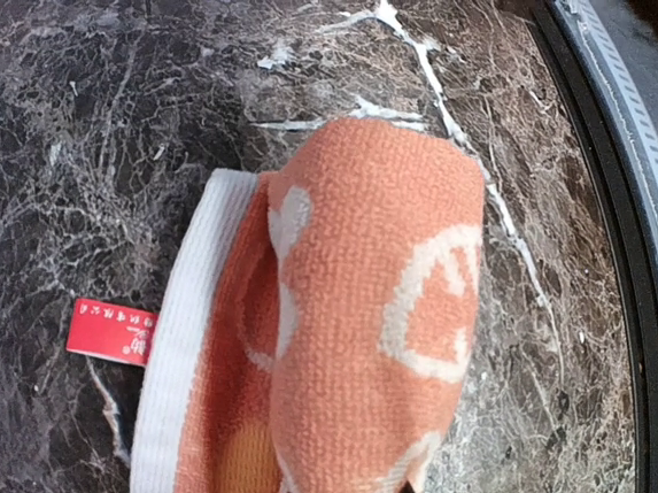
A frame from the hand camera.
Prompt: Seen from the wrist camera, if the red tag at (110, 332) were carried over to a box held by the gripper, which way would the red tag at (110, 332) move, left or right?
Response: right

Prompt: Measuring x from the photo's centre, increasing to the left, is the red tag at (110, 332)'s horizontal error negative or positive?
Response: positive

